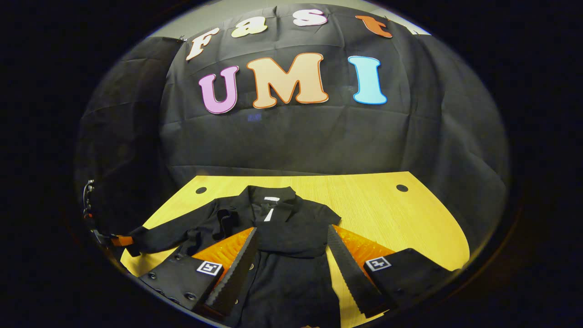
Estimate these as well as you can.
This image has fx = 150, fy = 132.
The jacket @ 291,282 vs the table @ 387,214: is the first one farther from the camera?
No
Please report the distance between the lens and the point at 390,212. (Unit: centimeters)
Approx. 37.8 centimeters
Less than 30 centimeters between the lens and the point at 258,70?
No
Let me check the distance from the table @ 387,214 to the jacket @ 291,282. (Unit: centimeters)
Approx. 34.8 centimeters
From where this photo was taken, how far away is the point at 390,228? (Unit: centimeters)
Approx. 32.2 centimeters
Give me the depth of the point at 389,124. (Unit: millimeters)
Approx. 527 millimeters
